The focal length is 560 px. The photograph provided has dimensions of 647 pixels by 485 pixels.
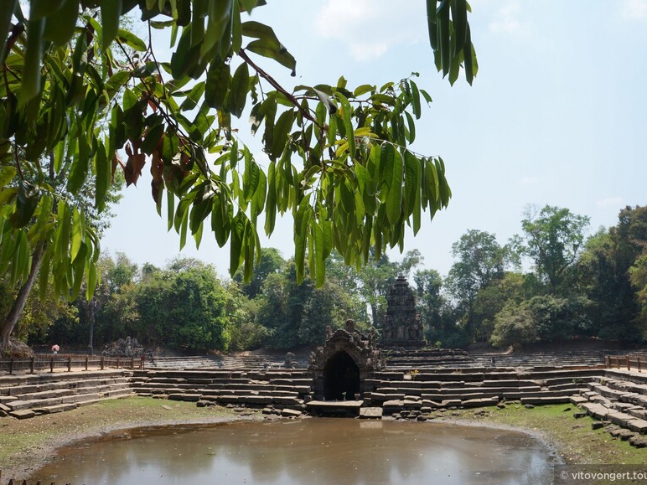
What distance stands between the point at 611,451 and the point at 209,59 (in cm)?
1180

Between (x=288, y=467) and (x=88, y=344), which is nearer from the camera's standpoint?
(x=288, y=467)

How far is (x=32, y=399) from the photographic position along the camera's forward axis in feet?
52.7

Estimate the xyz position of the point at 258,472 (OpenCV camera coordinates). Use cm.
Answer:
(-125, 442, 1068)

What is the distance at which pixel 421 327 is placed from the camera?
4394 cm

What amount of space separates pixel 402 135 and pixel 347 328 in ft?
71.4

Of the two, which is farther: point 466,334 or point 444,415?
point 466,334

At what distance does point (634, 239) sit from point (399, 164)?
51.5m

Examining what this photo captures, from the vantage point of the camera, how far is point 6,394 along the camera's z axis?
15.9 metres

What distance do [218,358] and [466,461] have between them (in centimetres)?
3262

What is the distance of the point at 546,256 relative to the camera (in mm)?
54273

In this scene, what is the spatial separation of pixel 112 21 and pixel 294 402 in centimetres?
1958

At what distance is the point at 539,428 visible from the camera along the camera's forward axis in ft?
47.8

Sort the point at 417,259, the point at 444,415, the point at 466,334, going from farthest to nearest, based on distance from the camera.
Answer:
1. the point at 417,259
2. the point at 466,334
3. the point at 444,415

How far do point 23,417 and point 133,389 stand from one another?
23.2ft

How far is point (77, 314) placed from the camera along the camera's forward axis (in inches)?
1915

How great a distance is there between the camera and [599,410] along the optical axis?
13543mm

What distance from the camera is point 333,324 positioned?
154 ft

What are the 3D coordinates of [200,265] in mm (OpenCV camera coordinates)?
(-12385, 2369, 56096)

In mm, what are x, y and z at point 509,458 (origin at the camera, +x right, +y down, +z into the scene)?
(3782, 4404, 11276)

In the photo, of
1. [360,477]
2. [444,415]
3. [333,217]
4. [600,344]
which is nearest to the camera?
[333,217]

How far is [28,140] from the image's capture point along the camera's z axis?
1.55 meters

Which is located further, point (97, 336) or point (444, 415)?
point (97, 336)
